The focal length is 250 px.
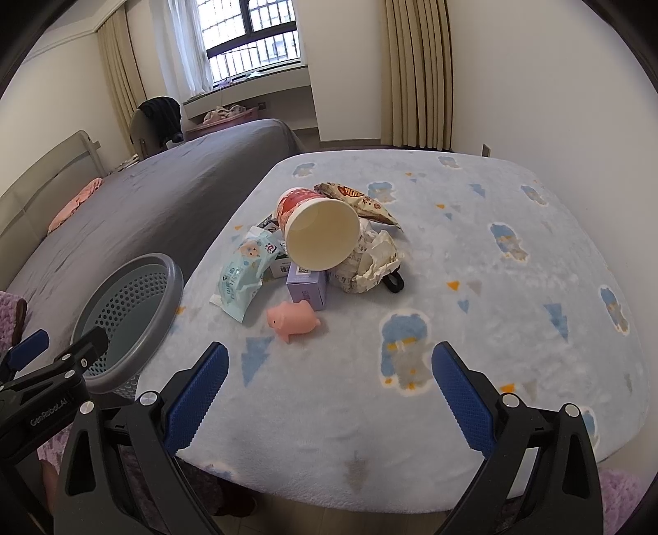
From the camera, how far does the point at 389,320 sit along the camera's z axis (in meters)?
0.250

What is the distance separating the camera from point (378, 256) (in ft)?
0.785

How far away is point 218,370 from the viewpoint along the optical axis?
9.9cm

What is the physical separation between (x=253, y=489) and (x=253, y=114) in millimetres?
2650

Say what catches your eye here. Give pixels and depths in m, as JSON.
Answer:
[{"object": "paper cup", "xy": [317, 231], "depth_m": 0.222}]

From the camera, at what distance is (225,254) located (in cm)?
36.0

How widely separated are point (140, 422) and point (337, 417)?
169mm

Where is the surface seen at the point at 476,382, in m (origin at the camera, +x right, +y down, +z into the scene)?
(0.052, 0.036, 0.075)

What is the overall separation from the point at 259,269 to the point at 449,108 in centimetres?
186.4

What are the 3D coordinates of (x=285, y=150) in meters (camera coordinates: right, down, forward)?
(-0.216, -0.617, 1.067)

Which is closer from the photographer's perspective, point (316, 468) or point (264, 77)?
point (316, 468)

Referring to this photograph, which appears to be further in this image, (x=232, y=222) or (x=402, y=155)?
(x=402, y=155)

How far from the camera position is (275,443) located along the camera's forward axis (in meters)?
0.178

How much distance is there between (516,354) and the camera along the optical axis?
0.645 feet

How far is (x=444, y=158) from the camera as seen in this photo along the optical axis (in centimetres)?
52.5

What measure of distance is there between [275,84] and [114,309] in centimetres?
221.6

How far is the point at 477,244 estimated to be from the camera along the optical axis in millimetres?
308

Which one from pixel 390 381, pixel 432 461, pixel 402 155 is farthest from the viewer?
pixel 402 155
